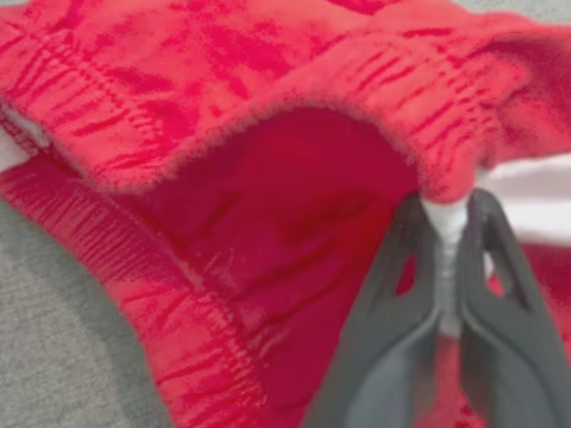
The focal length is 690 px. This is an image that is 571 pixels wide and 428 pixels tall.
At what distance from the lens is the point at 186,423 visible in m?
0.152

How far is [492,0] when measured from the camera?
1.004 ft

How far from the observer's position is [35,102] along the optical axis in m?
0.159

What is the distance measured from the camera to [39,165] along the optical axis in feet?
0.609

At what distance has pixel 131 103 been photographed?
0.159 metres

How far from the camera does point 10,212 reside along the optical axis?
0.189 metres

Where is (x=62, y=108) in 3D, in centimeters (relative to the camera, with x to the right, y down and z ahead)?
(-4.7, -2.3, 15.8)

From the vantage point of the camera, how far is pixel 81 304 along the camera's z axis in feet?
0.577

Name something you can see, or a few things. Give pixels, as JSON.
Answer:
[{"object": "garment", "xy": [205, 71]}]

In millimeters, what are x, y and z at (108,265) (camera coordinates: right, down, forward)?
(-40, 12, 170)

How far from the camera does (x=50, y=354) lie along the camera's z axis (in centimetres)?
16.7

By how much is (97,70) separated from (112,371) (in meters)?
0.068
